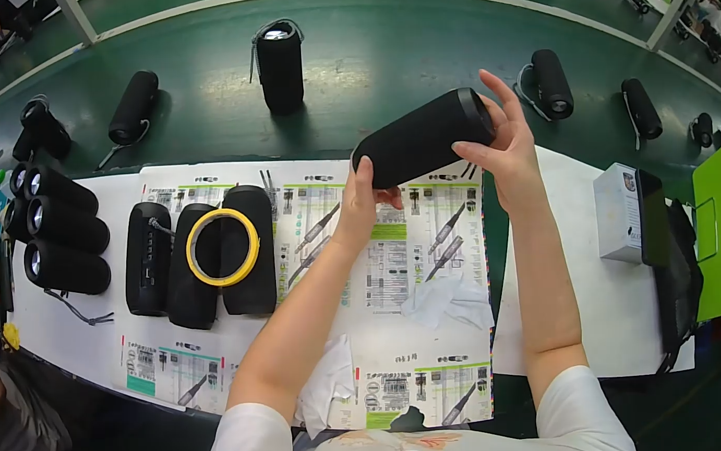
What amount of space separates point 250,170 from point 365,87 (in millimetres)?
250

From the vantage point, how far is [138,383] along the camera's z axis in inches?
13.70

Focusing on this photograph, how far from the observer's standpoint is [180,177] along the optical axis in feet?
1.478

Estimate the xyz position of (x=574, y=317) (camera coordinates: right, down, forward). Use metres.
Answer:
(0.258, 0.114, 0.311)

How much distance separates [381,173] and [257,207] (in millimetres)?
162

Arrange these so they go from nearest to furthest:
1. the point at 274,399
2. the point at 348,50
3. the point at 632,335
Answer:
the point at 274,399 → the point at 632,335 → the point at 348,50

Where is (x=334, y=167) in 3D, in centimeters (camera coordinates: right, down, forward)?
(-3.8, -8.4, 46.2)

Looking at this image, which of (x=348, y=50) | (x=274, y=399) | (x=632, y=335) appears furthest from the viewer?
(x=348, y=50)

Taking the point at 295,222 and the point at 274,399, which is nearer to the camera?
the point at 274,399

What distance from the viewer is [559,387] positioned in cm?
25.8

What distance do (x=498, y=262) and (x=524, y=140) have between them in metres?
0.202

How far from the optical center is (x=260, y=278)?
14.31 inches

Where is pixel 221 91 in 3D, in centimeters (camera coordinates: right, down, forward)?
(-26.1, -25.0, 52.1)

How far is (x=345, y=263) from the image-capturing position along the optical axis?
0.373 m

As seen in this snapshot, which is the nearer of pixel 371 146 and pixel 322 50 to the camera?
pixel 371 146

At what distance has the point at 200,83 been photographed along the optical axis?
532mm

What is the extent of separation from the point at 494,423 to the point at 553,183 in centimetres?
38.5

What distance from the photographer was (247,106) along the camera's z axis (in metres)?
0.506

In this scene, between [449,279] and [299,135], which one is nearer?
[449,279]

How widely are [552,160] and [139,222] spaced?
2.150 feet

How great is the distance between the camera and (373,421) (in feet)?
1.151

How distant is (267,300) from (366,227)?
14.6 cm

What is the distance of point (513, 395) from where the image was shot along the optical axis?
14.12 inches
